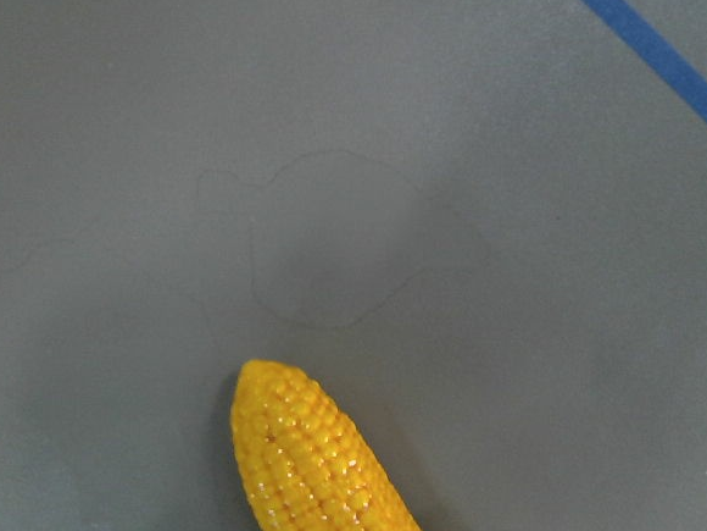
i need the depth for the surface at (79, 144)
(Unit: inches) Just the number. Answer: 8.0
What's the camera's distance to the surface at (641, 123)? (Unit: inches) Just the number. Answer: 7.8
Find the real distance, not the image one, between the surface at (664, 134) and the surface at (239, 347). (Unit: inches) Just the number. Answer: 6.7
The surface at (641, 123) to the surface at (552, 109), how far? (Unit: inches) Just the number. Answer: 1.3
